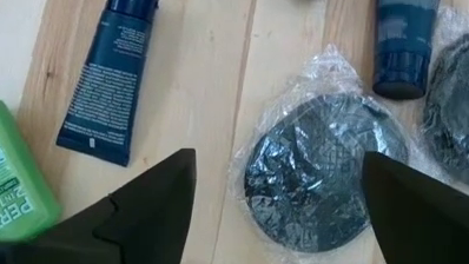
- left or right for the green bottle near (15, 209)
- left
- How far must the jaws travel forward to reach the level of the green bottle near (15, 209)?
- 2.8in
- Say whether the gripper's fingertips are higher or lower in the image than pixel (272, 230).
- higher
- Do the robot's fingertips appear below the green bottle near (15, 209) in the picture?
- no
